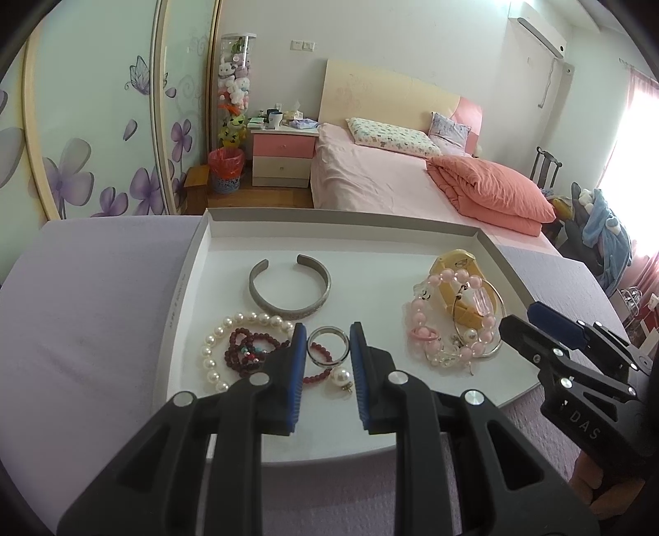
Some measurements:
Find the distance between the spot at pixel (x=446, y=296) and the camera. Round it. Tell me briefly. It's roughly 0.21 metres from the lens.
Say how far the spot at pixel (x=337, y=55) is from the spot at pixel (x=218, y=320). Round it. Tell me briefly. That's roughly 2.08 metres.
Would the spot at pixel (x=157, y=313) be farther from the viewpoint than the spot at pixel (x=167, y=199)? (yes/no) no
Could you work out the distance between the spot at pixel (x=211, y=319) and the spot at pixel (x=157, y=313)? Round it. Tell me briefly. Roughly 0.05 metres in a straight line.
